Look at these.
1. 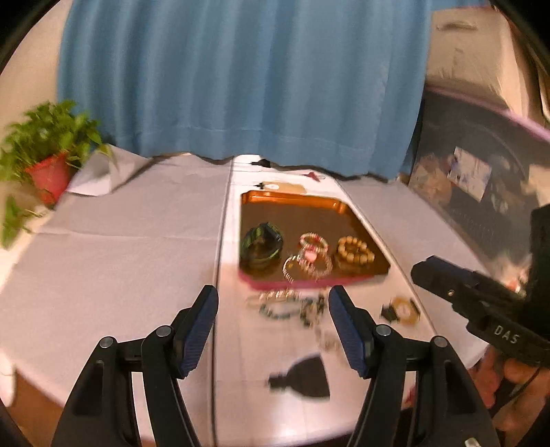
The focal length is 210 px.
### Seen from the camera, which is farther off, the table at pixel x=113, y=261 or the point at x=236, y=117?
point at x=236, y=117

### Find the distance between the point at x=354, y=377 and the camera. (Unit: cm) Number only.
19

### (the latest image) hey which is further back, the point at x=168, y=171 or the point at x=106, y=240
point at x=168, y=171

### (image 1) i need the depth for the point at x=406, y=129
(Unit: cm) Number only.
55

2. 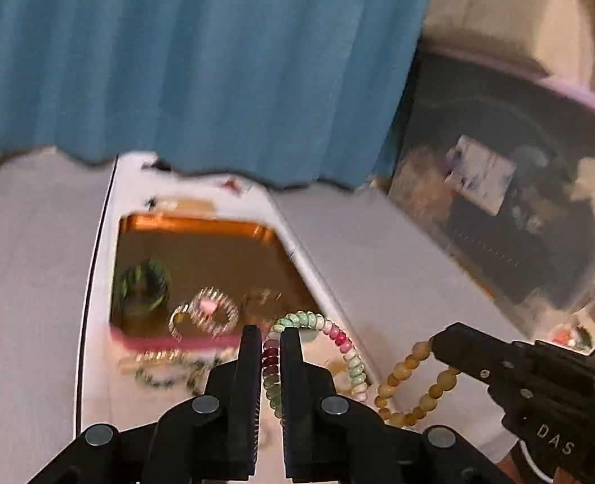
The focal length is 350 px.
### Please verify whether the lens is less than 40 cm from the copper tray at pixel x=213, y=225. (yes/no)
no

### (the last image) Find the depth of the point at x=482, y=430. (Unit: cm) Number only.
34

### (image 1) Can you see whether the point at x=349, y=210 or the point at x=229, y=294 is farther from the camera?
point at x=349, y=210

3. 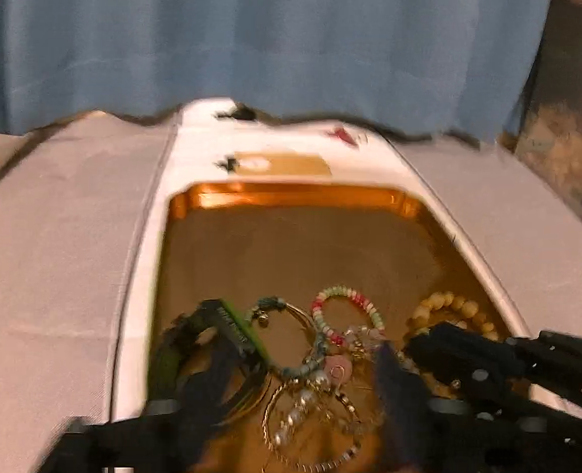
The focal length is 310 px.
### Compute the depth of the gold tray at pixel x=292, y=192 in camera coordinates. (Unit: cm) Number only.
30

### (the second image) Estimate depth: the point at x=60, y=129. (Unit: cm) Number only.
56

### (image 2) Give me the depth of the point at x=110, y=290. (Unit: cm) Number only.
37

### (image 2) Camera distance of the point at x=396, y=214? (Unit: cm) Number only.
82

